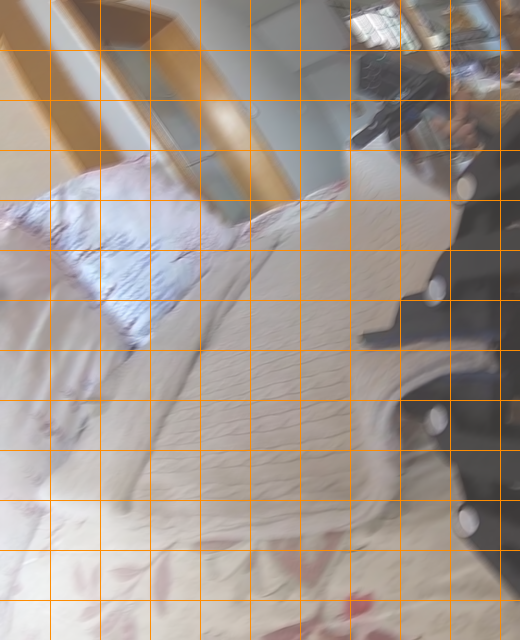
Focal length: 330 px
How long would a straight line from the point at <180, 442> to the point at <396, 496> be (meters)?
0.165

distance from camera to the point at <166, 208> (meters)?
0.651

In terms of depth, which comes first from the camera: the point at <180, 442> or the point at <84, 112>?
point at <180, 442>

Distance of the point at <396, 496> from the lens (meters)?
0.121

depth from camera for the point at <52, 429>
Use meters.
0.327

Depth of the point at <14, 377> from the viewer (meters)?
0.304

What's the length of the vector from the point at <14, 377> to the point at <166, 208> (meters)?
0.463

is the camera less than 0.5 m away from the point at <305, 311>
Yes.

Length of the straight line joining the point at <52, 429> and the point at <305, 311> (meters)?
0.323

